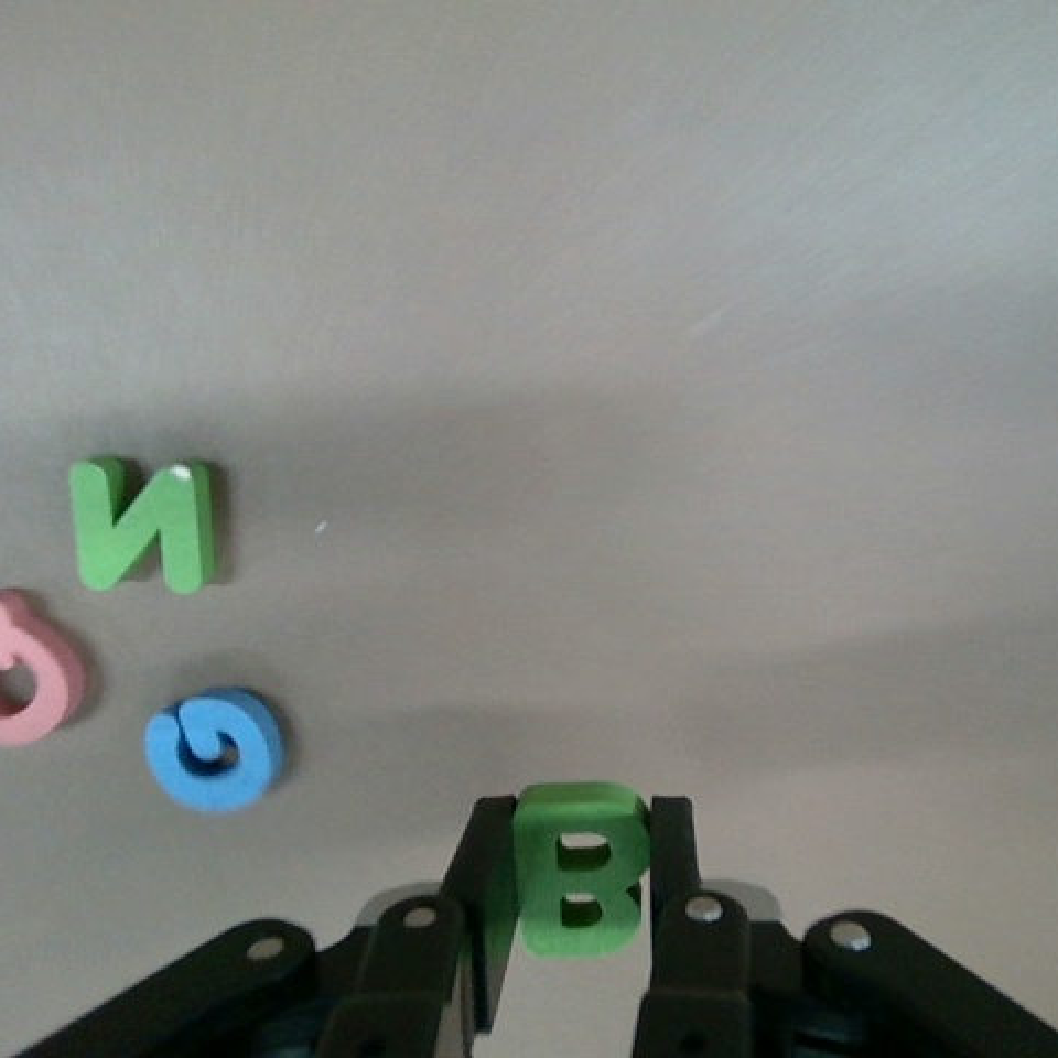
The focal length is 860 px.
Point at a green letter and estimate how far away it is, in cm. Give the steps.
Position in the image: (170, 512)
Opposite edges: (76, 524), (212, 524)
Size in the image = 212 - 76 = 136 px
Physical size ~ 3.1 cm
Distance = focal length * physical size / size in the image = 860 * 3.1 / 136 = 19.6 cm
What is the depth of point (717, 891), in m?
0.120
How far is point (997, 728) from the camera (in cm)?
22.8
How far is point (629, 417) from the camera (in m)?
0.205
